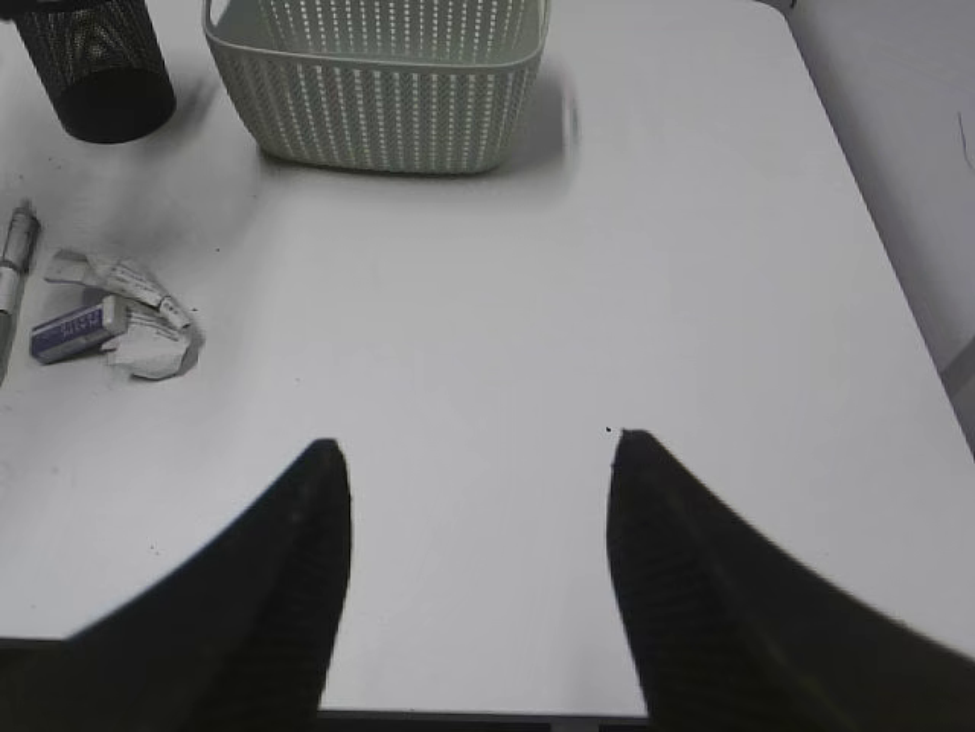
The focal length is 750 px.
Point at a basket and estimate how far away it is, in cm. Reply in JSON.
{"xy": [383, 107], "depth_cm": 44.1}
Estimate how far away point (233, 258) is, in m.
0.44
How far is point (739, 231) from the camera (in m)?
0.48
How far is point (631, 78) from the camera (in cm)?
57.5
